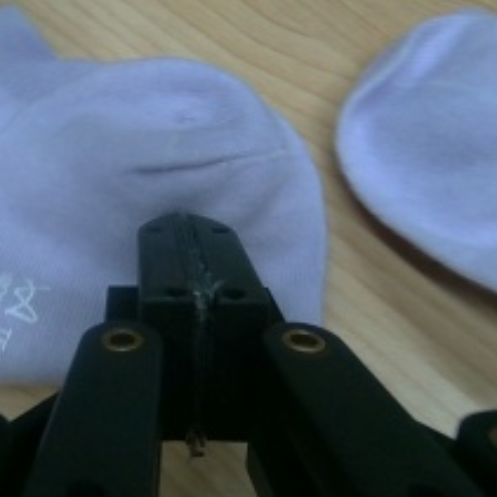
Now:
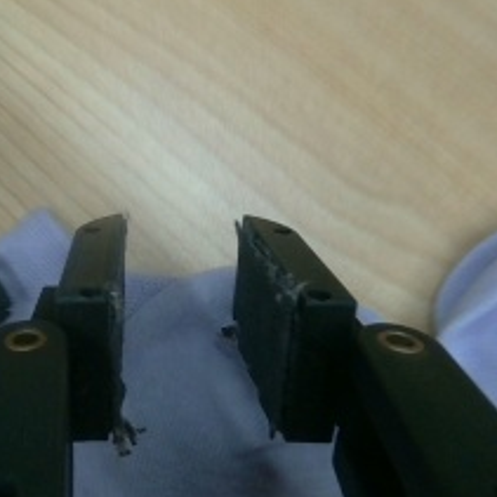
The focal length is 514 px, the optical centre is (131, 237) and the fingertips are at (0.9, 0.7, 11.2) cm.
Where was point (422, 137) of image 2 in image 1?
out of view
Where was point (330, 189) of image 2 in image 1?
[256, 24]
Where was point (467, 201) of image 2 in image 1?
[370, 37]
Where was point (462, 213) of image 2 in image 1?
[367, 44]
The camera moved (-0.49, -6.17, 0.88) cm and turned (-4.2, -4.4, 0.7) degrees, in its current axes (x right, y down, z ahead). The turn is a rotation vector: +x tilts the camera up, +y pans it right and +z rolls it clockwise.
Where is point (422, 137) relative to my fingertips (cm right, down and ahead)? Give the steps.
In image 1: out of view, so can't triangulate
Depth by eye ≈ 13.9 cm
Right of the camera = (x - centre x) · depth / focal length = (422 - 131) · 13.9 / 514 = 7.9 cm
Down from the camera = (y - centre y) · depth / focal length = (137 - 237) · 13.9 / 514 = -2.7 cm
Offset = (right, down, depth) - fingertips = (7.9, -2.7, 13.9) - (0.9, 0.7, 11.2) = (7.0, -3.4, 2.7) cm
Between the fingers? no
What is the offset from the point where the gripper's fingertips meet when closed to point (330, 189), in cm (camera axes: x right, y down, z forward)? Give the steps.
In image 1: (256, 24)
Lens distortion: small
With the camera's turn undone = (256, 24) rotated by (4.2, 4.4, -0.7) degrees = (301, -29)
Disparity in y = -29 - 189 = -218 px
Pixels from centre = -29 - 237 = -266 px
Depth = (focal length · move down - pixels from centre · move ahead) / disparity = (514 · (-6.17) - (-266) · 0.88) / (-218) = (-3171.38 - (-234.08)) / (-218) = -2937.3 / (-218) = 13.5 cm
Right of the camera = (x - centre x) · depth / focal length = (330 - 131) · 13.5 / 514 = 5.2 cm
Down from the camera = (y - centre y) · depth / focal length = (189 - 237) · 13.5 / 514 = -1.3 cm
Offset = (right, down, depth) - fingertips = (5.2, -1.3, 13.5) - (0.9, 0.7, 11.2) = (4.3, -2.0, 2.3) cm
Between the fingers? no
